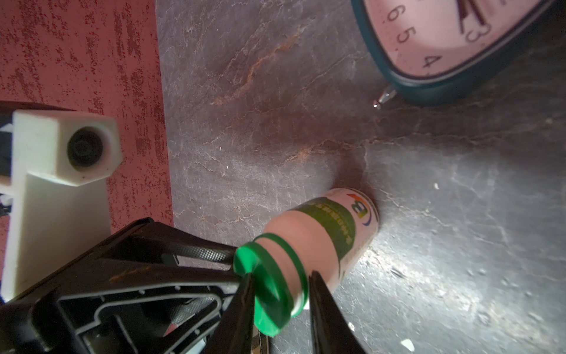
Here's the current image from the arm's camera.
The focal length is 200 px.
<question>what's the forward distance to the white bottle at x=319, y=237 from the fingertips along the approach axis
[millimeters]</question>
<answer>20 mm</answer>
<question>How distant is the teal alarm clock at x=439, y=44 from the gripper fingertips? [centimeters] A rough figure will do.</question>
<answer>12 cm</answer>
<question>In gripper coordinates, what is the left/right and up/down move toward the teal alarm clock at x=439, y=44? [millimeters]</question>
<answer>69 mm to the right and 95 mm up</answer>
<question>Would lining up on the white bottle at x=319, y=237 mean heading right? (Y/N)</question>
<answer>Y</answer>
